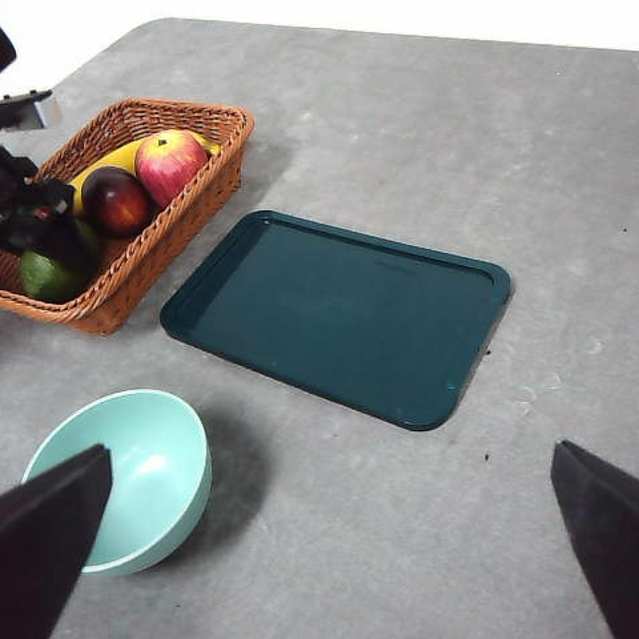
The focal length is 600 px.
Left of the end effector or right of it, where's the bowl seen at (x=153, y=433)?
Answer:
Left
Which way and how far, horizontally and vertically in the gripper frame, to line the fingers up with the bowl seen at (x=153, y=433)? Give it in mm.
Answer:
Left by 126 mm / down by 158 mm
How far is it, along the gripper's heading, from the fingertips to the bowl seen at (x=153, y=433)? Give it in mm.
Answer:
263 mm
